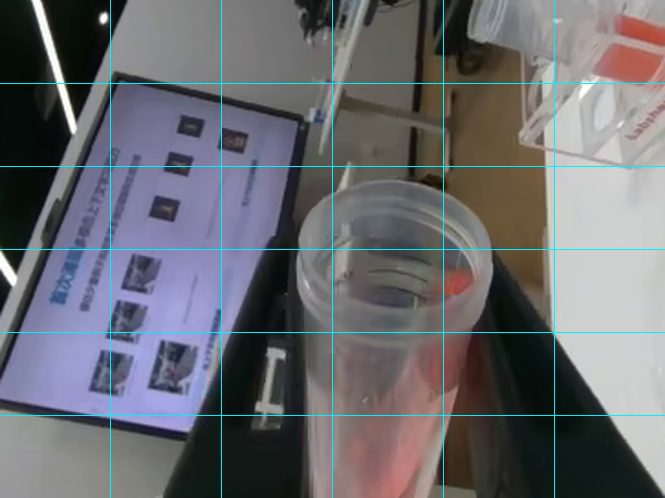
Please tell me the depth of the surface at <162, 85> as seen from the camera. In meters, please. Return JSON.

{"estimate_m": 3.41}

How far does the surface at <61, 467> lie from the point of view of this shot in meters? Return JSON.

{"estimate_m": 2.81}

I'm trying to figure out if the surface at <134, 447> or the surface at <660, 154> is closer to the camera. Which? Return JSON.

{"estimate": "surface at <660, 154>"}

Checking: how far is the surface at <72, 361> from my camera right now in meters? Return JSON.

{"estimate_m": 2.70}

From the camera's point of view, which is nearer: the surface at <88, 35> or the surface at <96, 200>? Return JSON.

{"estimate": "surface at <96, 200>"}

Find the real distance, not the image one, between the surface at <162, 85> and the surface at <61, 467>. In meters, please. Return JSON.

{"estimate_m": 2.11}

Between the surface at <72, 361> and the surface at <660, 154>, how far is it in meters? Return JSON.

{"estimate_m": 2.81}

